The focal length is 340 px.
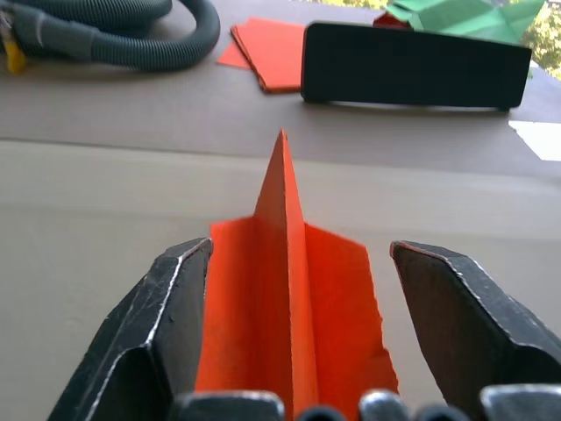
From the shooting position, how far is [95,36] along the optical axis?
9.45 inches

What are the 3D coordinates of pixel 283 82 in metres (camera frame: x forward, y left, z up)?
(0.275, -0.002, 0.101)

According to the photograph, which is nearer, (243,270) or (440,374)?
(440,374)

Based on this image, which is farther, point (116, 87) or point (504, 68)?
point (504, 68)

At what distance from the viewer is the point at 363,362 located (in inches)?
4.49

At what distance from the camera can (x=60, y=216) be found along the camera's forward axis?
0.523 feet

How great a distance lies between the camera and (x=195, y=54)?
0.895ft

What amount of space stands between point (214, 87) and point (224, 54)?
0.058 metres

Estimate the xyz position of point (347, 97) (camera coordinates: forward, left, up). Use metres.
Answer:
(0.268, -0.052, 0.086)

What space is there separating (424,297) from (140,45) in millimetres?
261

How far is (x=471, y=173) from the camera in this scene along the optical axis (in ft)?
0.737

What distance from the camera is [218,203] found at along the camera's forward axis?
0.176 m

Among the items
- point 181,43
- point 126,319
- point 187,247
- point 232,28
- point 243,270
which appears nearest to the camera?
point 126,319

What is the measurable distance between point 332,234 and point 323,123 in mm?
118

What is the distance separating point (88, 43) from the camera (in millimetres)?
239

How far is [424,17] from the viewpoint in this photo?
342 mm

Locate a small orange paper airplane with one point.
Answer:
(290, 297)
